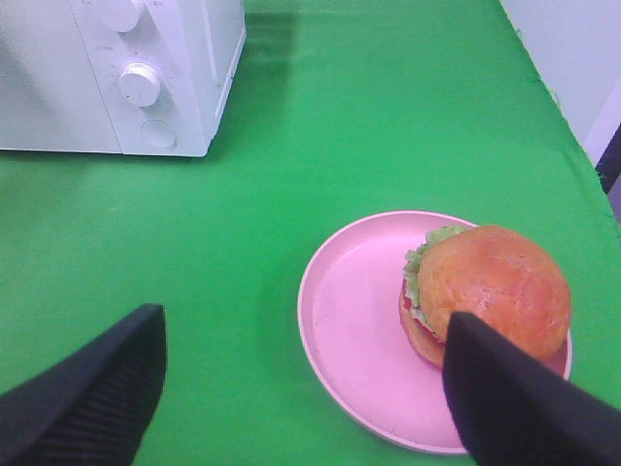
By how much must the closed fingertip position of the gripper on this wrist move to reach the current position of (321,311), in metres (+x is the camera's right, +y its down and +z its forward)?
(0.009, 0.048, 0.280)

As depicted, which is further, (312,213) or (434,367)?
(312,213)

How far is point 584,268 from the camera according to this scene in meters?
0.435

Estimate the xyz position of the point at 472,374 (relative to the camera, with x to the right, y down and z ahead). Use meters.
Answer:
(0.034, 0.034, 0.104)

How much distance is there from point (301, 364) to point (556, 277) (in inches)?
7.55

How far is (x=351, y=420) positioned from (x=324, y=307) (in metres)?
0.091

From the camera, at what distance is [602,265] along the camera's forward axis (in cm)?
43.7

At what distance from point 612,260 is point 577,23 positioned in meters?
0.288

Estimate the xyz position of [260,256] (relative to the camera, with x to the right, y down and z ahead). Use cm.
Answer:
(-4.6, 3.9, 44.8)

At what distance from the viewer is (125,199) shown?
503mm

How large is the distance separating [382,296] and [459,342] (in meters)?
0.305

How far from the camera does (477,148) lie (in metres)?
0.554

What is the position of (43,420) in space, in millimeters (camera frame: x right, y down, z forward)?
(-36, 28, 66)

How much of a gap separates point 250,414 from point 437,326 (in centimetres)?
14.6

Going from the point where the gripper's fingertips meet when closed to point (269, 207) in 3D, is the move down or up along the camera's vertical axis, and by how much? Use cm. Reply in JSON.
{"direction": "up", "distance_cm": 3.9}

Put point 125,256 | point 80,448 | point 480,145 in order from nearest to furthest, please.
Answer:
point 80,448
point 125,256
point 480,145

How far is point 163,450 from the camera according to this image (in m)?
0.334

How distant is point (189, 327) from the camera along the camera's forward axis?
0.398m

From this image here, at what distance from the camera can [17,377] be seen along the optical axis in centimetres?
37.1

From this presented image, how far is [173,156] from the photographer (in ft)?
1.799

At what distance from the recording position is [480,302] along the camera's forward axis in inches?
12.26

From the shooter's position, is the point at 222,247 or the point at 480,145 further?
the point at 480,145

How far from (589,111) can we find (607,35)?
78 mm

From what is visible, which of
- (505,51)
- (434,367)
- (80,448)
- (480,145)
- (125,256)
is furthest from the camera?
(505,51)

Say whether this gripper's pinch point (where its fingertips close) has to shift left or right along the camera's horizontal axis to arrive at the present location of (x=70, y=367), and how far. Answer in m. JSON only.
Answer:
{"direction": "left", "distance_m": 0.041}

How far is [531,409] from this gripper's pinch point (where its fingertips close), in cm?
5.3

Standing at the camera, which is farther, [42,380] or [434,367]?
[434,367]
